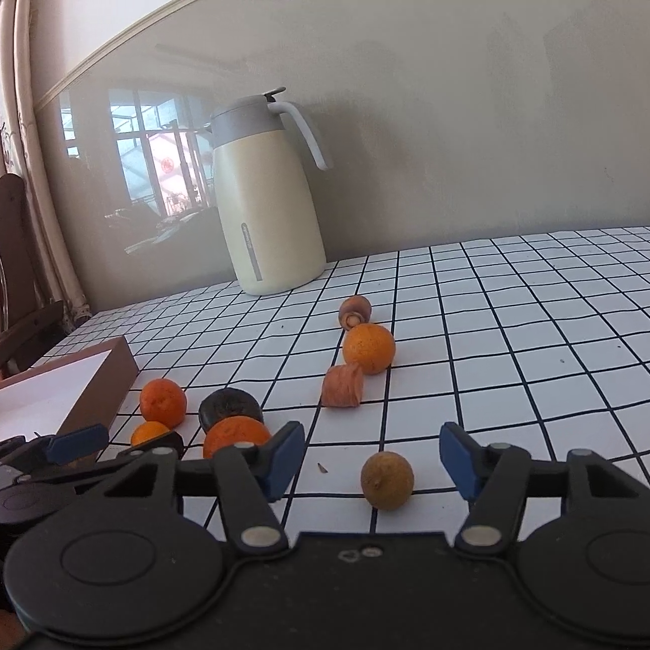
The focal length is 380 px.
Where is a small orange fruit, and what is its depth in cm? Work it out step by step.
Location: (369, 345)
Opposite edges: (343, 340), (393, 356)
Apparent size = √((393 - 343)² + (356 - 340)²) = 52 px
Actual size ≈ 3.8 cm
Depth = focal length · actual size / apparent size = 380 · 3.8 / 52 = 27.8 cm
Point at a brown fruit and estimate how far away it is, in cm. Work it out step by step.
Location: (386, 477)
Opposite edges: (360, 480), (413, 480)
Apparent size = 413 - 360 = 53 px
Actual size ≈ 2.5 cm
Depth = focal length · actual size / apparent size = 380 · 2.5 / 53 = 17.9 cm
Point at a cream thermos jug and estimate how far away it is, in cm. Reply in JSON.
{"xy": [265, 207], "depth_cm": 44.2}
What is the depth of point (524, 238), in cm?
51.5
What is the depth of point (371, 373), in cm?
28.0
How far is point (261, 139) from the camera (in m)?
0.411
